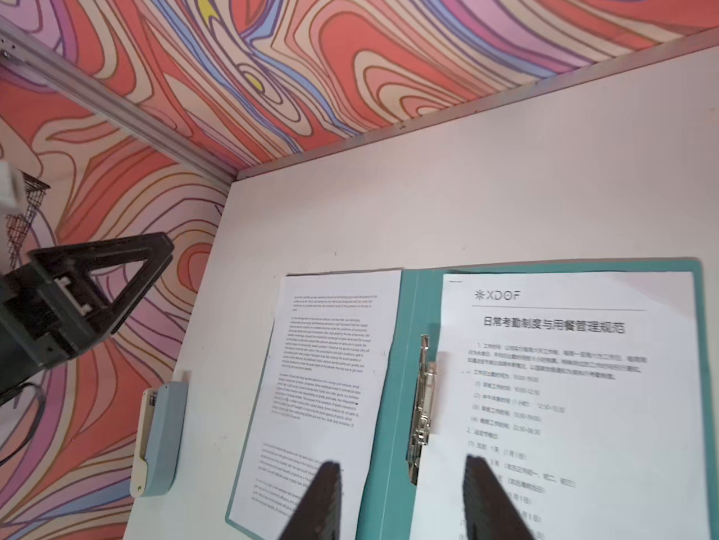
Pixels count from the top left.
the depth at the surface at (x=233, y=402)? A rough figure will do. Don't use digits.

Fifty-seven centimetres.

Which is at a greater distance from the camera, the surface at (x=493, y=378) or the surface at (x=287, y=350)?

The surface at (x=287, y=350).

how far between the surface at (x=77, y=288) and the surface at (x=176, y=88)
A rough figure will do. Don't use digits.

Forty-six centimetres.

